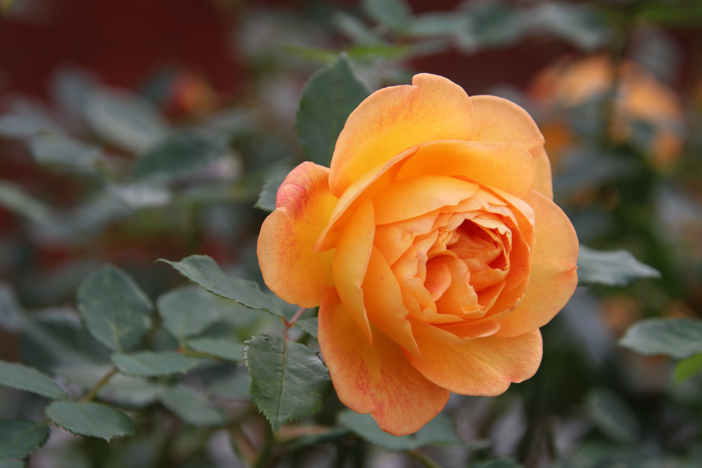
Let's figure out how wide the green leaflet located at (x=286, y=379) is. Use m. 0.02 m
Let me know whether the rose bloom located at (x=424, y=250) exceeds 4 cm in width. yes
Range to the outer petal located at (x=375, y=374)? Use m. 0.18 m
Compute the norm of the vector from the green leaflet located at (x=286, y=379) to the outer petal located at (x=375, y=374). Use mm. 21 mm
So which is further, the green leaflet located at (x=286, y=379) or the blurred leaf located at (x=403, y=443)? the blurred leaf
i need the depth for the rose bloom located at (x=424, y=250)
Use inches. 7 in
